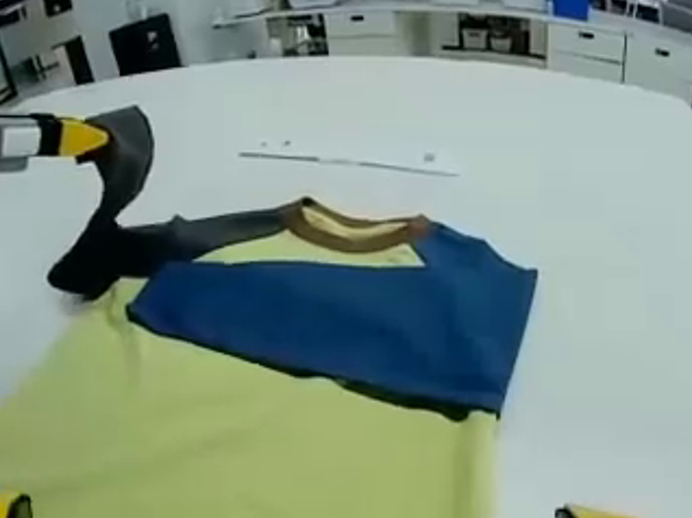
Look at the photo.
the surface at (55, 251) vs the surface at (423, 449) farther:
The surface at (55, 251).
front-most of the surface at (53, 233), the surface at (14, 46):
The surface at (53, 233).
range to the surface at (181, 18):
2426 millimetres.
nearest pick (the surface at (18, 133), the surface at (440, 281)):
The surface at (18, 133).
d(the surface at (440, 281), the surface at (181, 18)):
2773 millimetres.
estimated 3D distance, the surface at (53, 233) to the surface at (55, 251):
52 millimetres.
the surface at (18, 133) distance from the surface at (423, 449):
325 millimetres.
